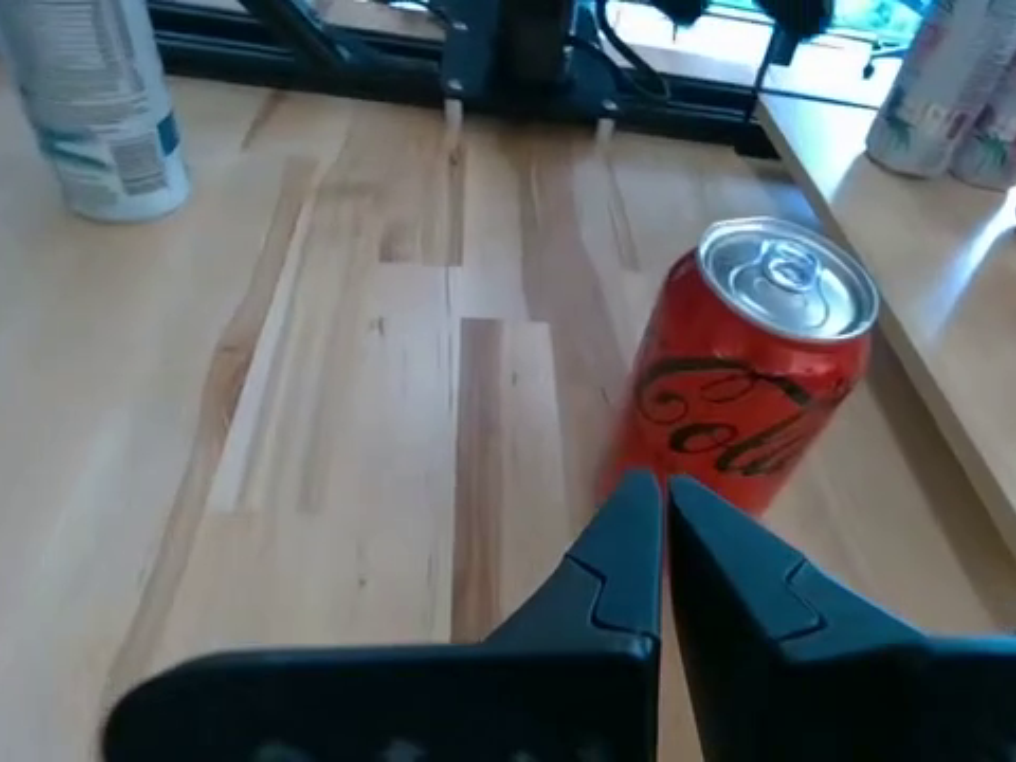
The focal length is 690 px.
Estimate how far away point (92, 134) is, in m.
0.302
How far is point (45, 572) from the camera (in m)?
0.218
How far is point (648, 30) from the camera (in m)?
0.651
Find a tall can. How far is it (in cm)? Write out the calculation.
Position in the image: (940, 73)
Endpoints: (907, 55), (986, 95)
Span in the image = sqrt((986 - 907)^2 + (95 - 55)^2) = 89 px
Real span: about 5.4 cm
Distance = focal length * real span / span in the image = 690 * 5.4 / 89 = 41.9 cm
